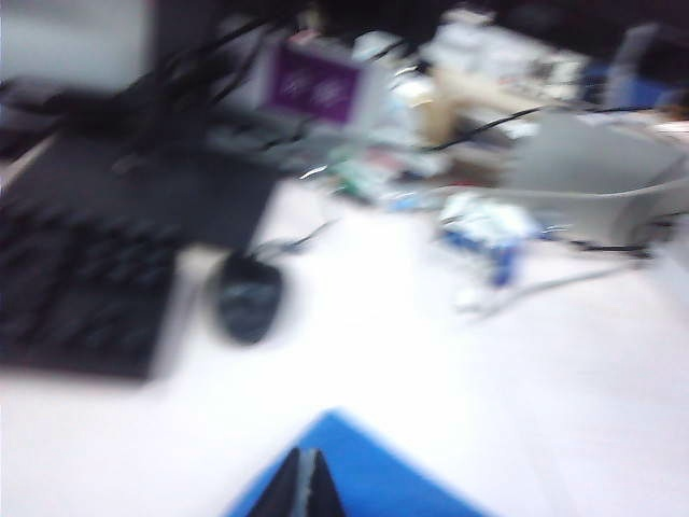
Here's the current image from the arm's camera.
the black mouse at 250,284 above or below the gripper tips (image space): Above.
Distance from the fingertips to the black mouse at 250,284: 299 millimeters.
